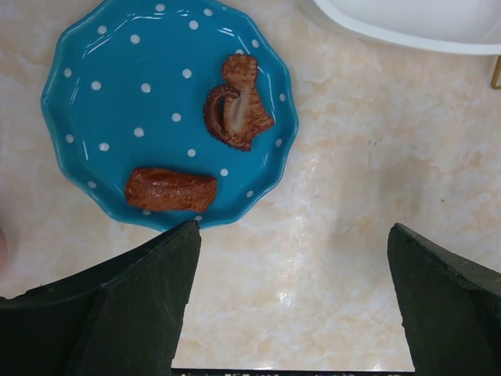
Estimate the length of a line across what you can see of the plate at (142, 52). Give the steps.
Real size ≈ 19.6 cm
Opposite edges: (44, 115), (296, 115)
Size in the image = 296 − 44 = 252 px
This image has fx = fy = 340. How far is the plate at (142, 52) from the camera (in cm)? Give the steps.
Depth = focal length × real size / size in the image = 340 × 19.6 / 252 = 26.4 cm
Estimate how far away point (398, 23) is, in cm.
33.9
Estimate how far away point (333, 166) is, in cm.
34.9
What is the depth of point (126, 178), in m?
0.284
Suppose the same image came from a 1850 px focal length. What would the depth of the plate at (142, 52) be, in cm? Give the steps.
Depth = focal length × real size / size in the image = 1850 × 19.6 / 252 = 143.9 cm
